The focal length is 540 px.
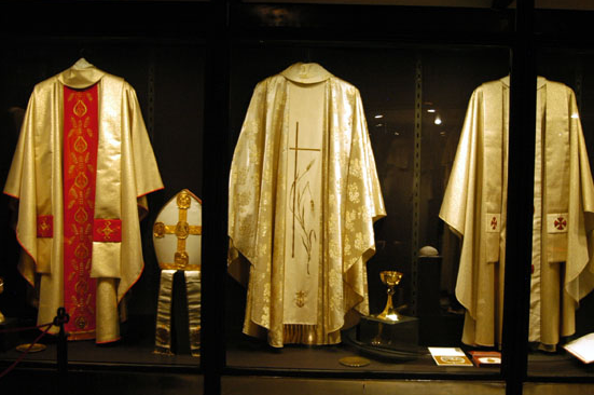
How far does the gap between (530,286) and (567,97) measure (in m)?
1.21

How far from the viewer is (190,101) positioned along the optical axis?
3.48 metres

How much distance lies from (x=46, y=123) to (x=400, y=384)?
268cm

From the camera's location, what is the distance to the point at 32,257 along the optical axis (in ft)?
11.1

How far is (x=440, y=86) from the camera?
351 centimetres

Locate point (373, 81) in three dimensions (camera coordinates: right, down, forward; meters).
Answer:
(0.50, -0.76, 3.54)

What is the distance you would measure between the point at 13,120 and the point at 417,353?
294 cm

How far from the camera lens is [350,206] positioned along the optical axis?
136 inches

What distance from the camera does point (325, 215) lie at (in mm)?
3462

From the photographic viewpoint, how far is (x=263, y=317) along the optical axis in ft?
10.9

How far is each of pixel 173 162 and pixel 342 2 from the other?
1.49m

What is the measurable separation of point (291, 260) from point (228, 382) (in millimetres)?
826

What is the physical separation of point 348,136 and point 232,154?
752mm

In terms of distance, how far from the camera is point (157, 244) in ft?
11.1

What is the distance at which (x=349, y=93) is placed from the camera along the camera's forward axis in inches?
138

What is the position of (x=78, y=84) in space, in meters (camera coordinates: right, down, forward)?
(-1.40, -0.72, 3.46)

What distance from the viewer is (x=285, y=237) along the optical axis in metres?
3.43

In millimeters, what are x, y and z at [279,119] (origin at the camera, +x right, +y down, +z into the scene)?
(-111, -505, 3503)
